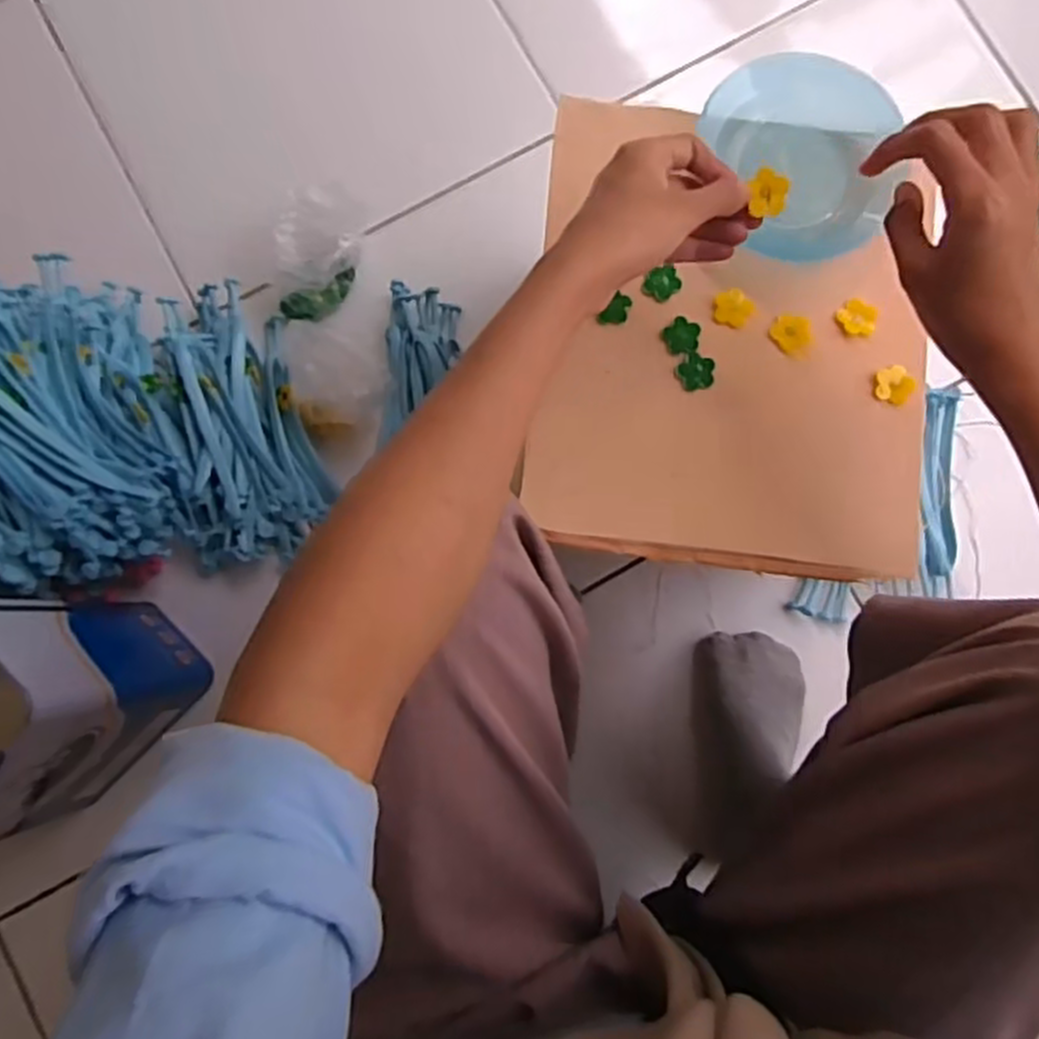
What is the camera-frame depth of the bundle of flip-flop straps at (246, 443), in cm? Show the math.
Opposite edges: (167, 299), (263, 559)
Physical size across the view ≈ 24.4 cm
Size in the image = √((263 - 167)² + (559 - 299)²) = 277 px
Focal length ≈ 790 px
Depth = focal length × physical size / size in the image = 790 × 24.4 / 277 = 69.6 cm
